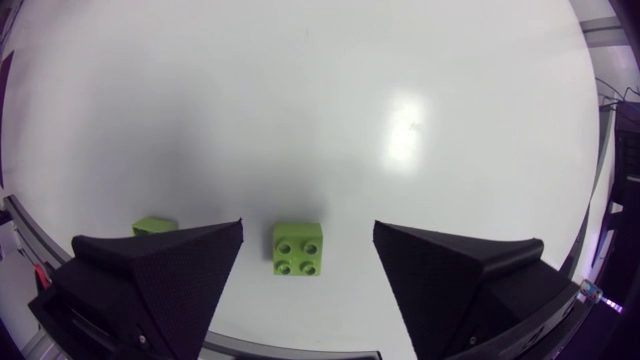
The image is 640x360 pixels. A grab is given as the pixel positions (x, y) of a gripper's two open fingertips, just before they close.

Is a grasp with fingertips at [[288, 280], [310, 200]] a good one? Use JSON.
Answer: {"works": true}

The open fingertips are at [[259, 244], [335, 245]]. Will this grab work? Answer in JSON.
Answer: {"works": true}

